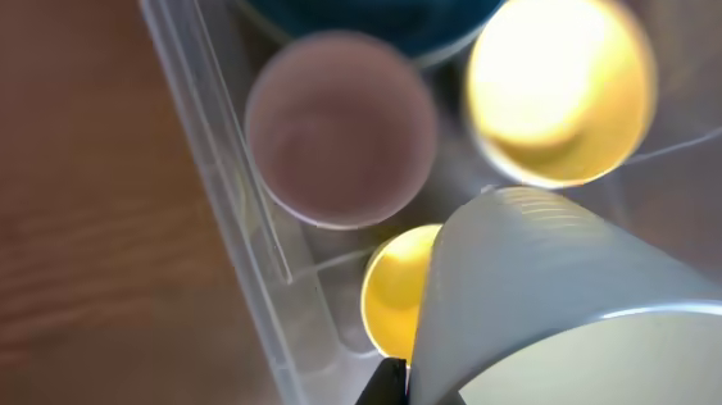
I'm wondering whether the pink cup seen at x=337, y=128 is less wide than 14 centimetres. Write 1 for yes and 0 for no.
1

Please compare the yellow bowl seen at x=561, y=83 and the pink cup seen at x=337, y=128 and say which is nearer to the camera.
The pink cup.

What's the distance from my viewpoint to the small yellow cup seen at x=393, y=289?
29.0 centimetres.

